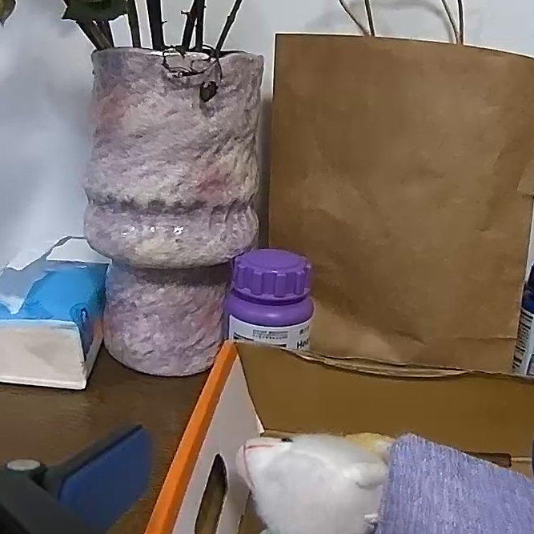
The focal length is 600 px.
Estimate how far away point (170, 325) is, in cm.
41.7
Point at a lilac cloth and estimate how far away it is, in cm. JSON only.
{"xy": [460, 522], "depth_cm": 24.2}
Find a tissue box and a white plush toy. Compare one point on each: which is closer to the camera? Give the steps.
Tissue box: at (34, 327), depth ≈ 37.4 cm
White plush toy: at (314, 486), depth ≈ 21.9 cm
Compare the depths: 21.9 < 37.4
Answer: white plush toy
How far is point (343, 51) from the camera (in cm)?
40.0
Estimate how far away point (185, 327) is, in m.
0.423
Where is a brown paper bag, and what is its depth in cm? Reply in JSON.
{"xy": [403, 146], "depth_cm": 41.0}
